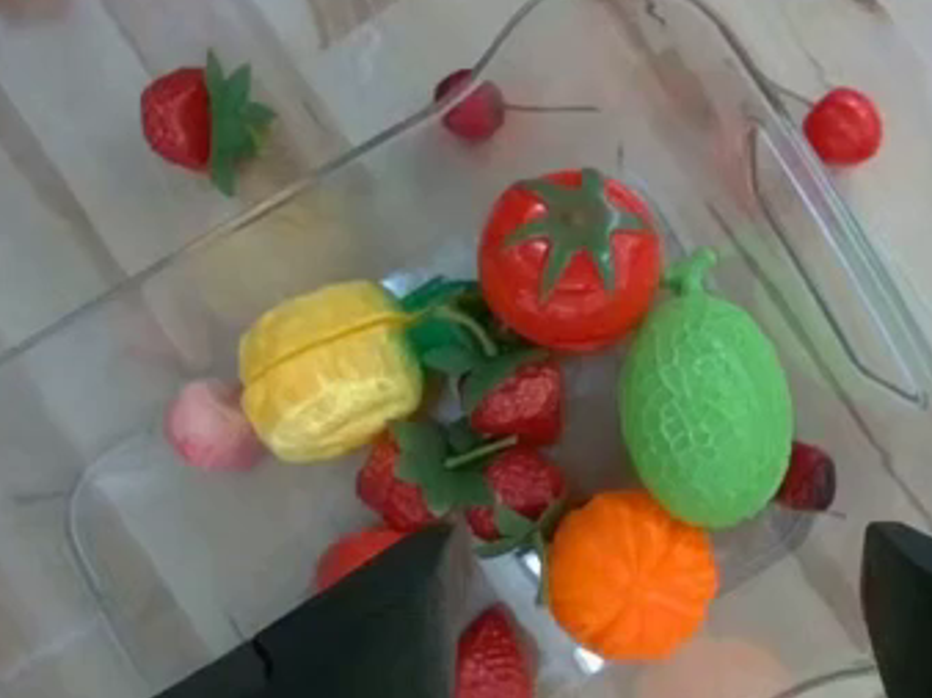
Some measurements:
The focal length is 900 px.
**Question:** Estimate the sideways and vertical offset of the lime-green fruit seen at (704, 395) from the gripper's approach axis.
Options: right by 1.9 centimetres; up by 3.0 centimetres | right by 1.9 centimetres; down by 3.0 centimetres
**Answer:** right by 1.9 centimetres; down by 3.0 centimetres

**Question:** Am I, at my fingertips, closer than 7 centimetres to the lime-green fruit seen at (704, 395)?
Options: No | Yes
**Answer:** No

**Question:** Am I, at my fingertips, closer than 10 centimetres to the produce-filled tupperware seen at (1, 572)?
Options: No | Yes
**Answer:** No

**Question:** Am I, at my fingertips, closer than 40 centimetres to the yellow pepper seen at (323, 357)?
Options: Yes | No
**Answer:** Yes

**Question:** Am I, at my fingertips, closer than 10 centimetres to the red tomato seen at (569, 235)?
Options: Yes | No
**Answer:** No

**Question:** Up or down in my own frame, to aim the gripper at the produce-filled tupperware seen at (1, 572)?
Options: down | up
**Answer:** down

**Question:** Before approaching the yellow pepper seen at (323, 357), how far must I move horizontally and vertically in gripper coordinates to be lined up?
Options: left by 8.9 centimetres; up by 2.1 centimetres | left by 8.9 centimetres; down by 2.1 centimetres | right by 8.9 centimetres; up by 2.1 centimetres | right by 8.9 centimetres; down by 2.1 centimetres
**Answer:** left by 8.9 centimetres; down by 2.1 centimetres

